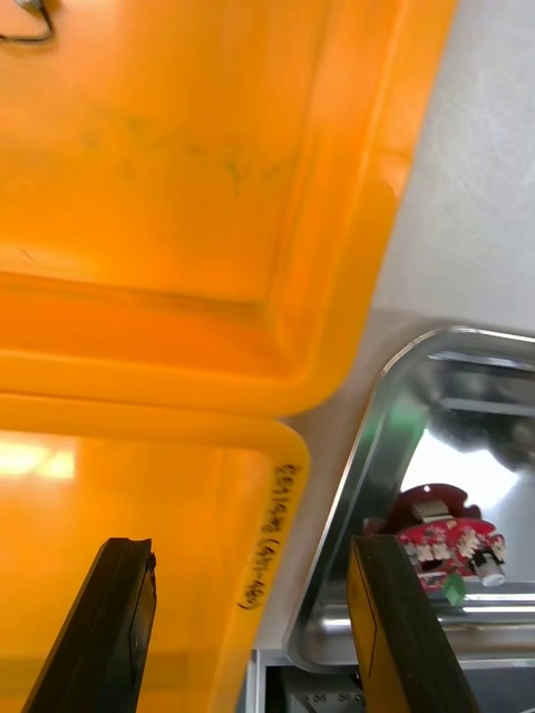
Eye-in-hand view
Could you estimate how far the spot at pixel x=315, y=45 is from the camera? Answer in centimetres.

In camera coordinates, the spot at pixel x=315, y=45 has a depth of 16.9cm.

If you measured straight from the spot at pixel x=334, y=65 to the spot at pixel x=372, y=189 with a ruler, what would you get? Answer in centimetres.

From the spot at pixel x=334, y=65 to the spot at pixel x=372, y=189 it is 6.5cm.

Looking at this photo, is the spot at pixel x=84, y=94 or the spot at pixel x=499, y=484 farther from where the picture was taken?

Checking the spot at pixel x=84, y=94 against the spot at pixel x=499, y=484, the farther from the camera turns out to be the spot at pixel x=499, y=484.

what's the real distance the spot at pixel x=83, y=446 to the spot at pixel x=84, y=94
Answer in centimetres.

The distance from the spot at pixel x=83, y=446 to the spot at pixel x=84, y=94 is 16.6cm.

Depth to the spot at pixel x=372, y=189, please. Answer in centimetres.

The camera depth at the spot at pixel x=372, y=189 is 13.1cm.

